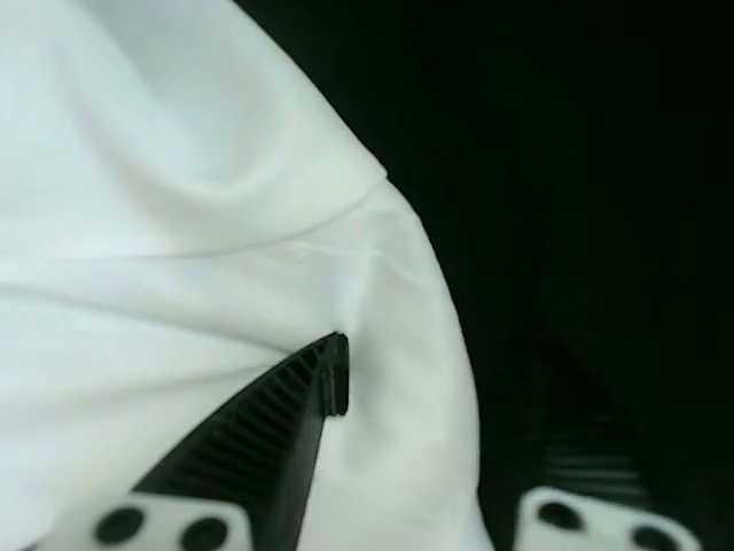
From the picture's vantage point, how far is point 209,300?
141 millimetres

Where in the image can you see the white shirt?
(172,229)

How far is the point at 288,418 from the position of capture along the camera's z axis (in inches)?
3.99

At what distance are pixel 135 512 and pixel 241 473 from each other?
0.059 feet

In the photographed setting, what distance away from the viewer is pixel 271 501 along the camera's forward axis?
84mm

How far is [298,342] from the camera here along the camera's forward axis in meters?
0.142

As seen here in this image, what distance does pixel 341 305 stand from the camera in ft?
0.468

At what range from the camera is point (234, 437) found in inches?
3.74

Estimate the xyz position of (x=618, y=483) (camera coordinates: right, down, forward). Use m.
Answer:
(0.038, 0.033, 0.083)

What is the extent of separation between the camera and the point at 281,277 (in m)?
0.143

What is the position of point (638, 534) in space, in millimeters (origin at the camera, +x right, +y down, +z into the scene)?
(36, 37, 74)

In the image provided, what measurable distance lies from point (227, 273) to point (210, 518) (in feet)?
0.258

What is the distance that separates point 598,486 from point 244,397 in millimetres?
67

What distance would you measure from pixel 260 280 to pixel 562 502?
0.094 meters

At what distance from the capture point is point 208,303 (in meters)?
0.141
